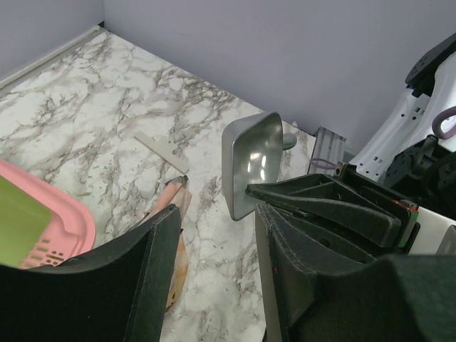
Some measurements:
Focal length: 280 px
The depth at the grey metal scoop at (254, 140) is 26.5 cm.
The lateral correction needed for the grey metal scoop is to the right.
